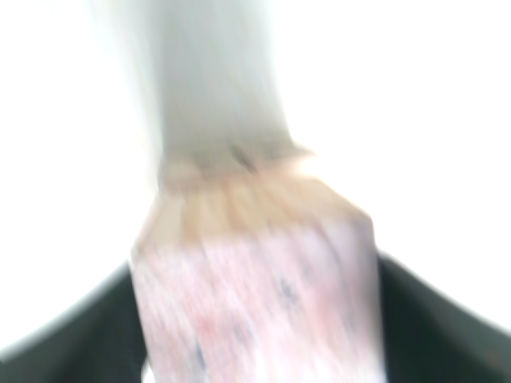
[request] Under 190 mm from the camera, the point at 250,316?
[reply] yes
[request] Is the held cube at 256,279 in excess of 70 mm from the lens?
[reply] yes
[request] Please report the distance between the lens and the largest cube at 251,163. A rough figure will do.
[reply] 172 mm
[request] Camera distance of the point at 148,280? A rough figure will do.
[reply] 89 mm
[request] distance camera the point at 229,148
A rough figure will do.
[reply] 234 mm
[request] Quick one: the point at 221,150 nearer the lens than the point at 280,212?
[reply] no
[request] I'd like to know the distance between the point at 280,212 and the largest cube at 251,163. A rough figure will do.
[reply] 67 mm
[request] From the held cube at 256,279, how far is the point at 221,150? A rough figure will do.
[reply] 143 mm
